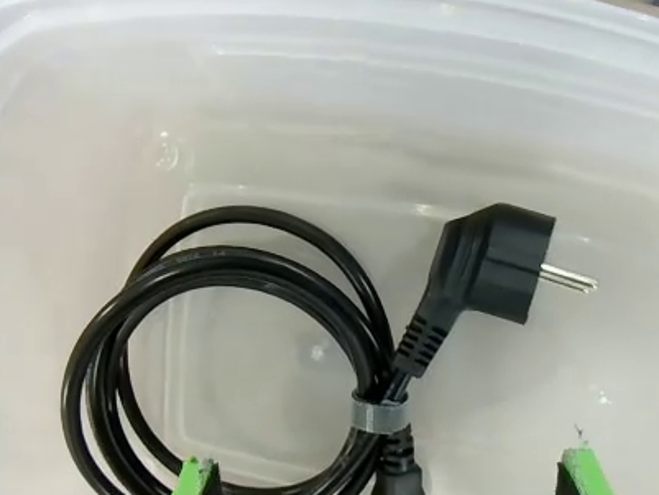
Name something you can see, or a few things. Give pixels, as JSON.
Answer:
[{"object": "thick black coiled cable", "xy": [263, 385]}]

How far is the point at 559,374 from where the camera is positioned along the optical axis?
0.715 ft

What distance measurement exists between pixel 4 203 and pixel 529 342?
195mm

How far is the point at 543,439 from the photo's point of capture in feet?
0.726

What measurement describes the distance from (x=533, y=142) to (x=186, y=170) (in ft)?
0.425

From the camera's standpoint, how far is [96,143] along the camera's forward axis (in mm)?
206

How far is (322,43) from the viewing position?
0.466ft

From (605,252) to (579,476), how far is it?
0.390 ft

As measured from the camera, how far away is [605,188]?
198mm

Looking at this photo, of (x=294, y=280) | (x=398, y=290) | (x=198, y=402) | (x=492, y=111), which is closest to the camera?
(x=492, y=111)

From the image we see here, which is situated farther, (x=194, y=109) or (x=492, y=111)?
(x=194, y=109)

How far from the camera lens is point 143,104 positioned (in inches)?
8.11

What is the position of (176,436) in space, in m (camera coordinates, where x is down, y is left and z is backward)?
(0.080, 0.068, -0.244)

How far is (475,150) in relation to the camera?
0.203 m

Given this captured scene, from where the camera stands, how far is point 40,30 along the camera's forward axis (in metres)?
0.137

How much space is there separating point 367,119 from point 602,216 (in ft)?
0.306

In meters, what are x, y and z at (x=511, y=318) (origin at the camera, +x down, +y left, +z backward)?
(0.023, -0.060, -0.188)

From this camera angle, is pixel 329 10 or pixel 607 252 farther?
pixel 607 252
